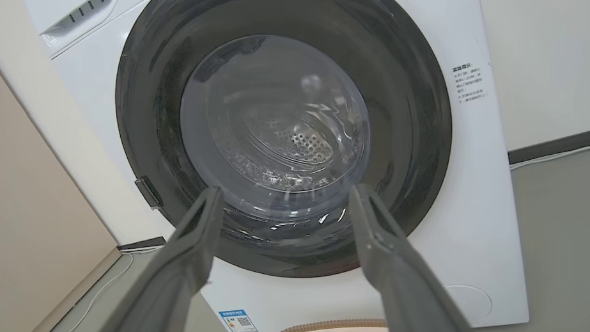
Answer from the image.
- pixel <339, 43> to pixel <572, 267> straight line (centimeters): 64.0
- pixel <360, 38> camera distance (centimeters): 41.7
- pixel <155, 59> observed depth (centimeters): 49.5
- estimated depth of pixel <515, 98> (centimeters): 97.2
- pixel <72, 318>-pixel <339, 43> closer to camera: pixel <339, 43>
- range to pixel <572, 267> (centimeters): 62.0
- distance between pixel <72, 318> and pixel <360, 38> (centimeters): 154.4
